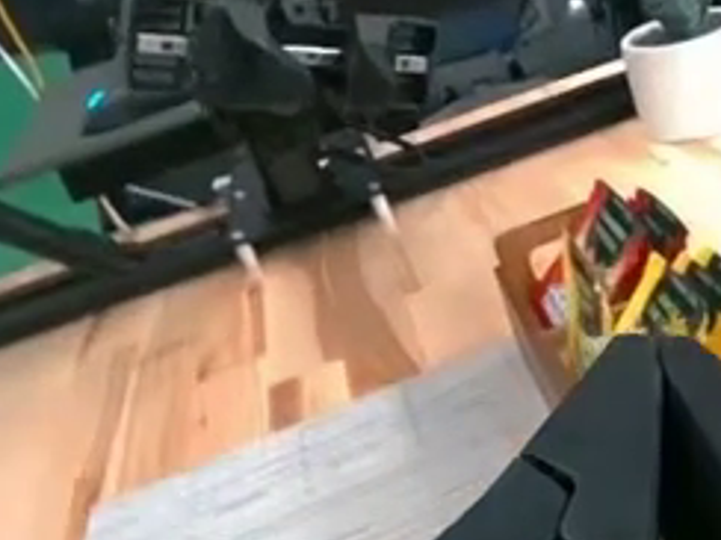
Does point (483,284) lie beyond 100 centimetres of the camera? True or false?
False
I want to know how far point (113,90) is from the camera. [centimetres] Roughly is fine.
Around 116 centimetres.
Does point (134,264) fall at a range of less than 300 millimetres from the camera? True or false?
False
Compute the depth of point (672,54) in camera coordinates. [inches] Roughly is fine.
Point (672,54) sits about 26 inches away.
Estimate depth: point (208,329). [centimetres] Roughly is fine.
It's 68 centimetres away.
